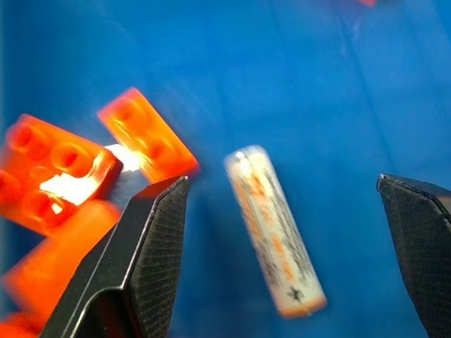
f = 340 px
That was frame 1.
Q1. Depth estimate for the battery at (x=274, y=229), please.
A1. ~107 mm

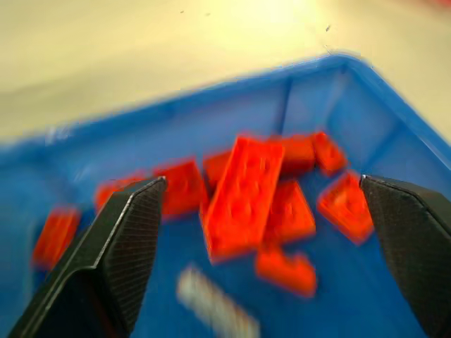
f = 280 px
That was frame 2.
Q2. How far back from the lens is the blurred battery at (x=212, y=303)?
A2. ~149 mm

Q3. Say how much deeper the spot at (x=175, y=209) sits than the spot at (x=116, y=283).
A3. ~106 mm

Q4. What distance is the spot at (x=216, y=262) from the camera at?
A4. ~163 mm

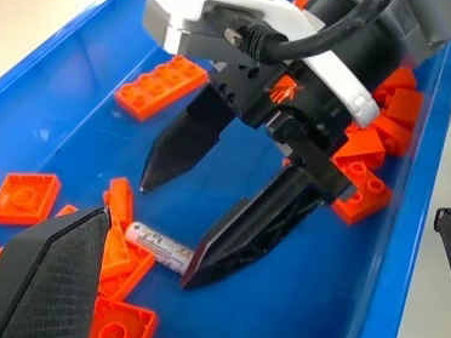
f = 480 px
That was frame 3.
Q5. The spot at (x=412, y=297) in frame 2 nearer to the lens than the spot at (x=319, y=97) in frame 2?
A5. Yes

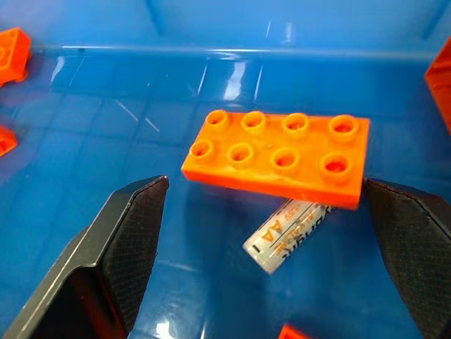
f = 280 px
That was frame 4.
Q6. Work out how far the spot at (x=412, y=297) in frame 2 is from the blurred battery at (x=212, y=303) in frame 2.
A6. ~103 mm

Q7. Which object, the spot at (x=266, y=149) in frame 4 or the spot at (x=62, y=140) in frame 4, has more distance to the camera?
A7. The spot at (x=62, y=140) in frame 4

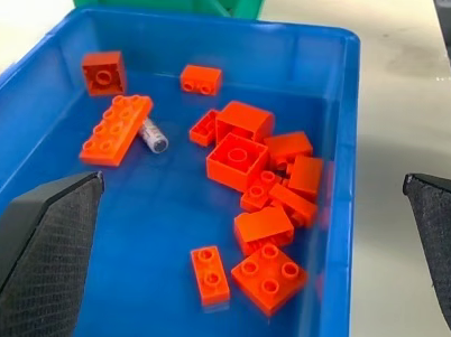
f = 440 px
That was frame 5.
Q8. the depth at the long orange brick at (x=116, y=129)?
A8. ~293 mm

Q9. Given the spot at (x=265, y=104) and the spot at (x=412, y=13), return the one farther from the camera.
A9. The spot at (x=412, y=13)

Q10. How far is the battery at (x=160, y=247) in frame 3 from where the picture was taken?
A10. ~224 mm

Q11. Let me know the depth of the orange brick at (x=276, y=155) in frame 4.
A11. ~90 mm

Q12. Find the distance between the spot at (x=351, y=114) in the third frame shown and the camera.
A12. ~187 mm

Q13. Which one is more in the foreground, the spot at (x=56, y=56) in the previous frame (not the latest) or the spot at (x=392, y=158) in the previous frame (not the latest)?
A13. The spot at (x=392, y=158) in the previous frame (not the latest)

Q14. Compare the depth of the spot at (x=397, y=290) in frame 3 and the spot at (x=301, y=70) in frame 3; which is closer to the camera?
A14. The spot at (x=397, y=290) in frame 3

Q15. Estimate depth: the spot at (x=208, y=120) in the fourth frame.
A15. ~108 mm

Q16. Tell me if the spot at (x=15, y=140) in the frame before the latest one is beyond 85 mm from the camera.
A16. Yes

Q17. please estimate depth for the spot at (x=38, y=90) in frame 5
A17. ~299 mm

